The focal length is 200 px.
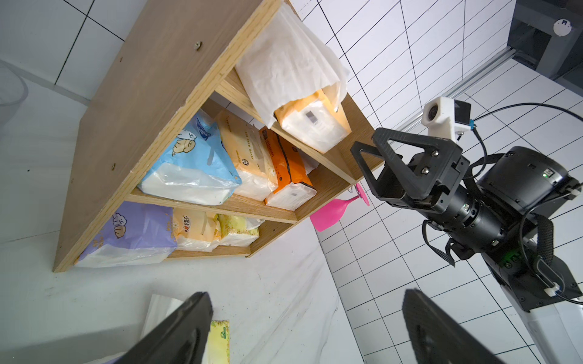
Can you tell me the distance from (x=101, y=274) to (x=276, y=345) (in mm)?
353

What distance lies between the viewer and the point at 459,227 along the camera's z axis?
202 millimetres

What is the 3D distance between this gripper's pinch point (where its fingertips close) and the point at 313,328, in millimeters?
584

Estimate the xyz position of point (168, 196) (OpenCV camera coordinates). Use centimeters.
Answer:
(-14.9, 1.5, 23.1)

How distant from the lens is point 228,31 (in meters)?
0.144

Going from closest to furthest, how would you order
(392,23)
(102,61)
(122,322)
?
(122,322)
(102,61)
(392,23)

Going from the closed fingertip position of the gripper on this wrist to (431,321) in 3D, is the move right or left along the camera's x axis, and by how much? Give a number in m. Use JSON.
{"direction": "right", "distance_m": 0.046}

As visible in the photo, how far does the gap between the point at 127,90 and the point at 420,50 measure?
2.442 feet

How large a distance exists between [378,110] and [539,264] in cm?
64.7

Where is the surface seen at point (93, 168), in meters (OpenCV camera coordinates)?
(-0.259, -0.017, 0.255)

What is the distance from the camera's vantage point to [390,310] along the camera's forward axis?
745 millimetres

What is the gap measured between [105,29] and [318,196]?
478 millimetres

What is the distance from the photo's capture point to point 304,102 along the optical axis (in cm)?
19.4

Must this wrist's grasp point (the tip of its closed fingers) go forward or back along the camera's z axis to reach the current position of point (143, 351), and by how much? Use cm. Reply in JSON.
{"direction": "back", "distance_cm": 3.4}

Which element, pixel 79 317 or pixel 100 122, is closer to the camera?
pixel 79 317

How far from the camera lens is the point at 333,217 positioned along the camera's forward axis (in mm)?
617

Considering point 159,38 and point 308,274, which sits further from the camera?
point 308,274

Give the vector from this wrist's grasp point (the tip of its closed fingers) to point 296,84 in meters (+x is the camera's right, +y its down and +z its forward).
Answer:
(-0.003, -0.129, 0.078)

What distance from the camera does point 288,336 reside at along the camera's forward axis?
487mm

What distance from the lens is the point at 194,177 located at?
0.227 metres

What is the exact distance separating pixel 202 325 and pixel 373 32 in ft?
2.152

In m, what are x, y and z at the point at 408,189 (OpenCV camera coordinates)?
(0.102, 0.006, 0.191)

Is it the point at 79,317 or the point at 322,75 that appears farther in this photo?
the point at 79,317

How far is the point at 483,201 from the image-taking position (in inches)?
8.99

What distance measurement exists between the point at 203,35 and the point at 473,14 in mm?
804

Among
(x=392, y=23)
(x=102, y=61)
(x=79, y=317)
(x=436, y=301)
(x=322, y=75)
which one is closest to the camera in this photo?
(x=322, y=75)

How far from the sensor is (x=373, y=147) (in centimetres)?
24.0
